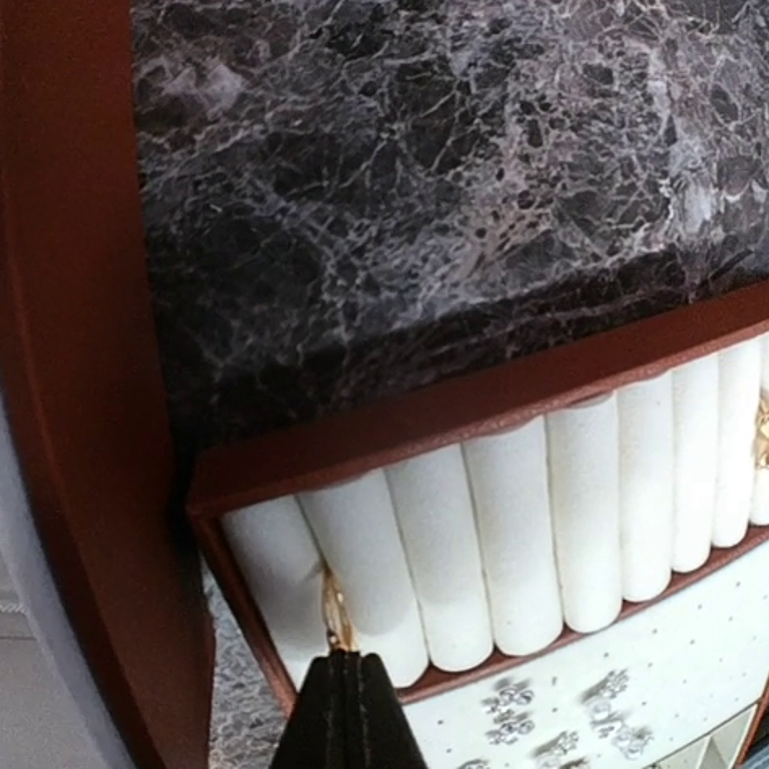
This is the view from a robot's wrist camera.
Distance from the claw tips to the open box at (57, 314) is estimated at 3 in.
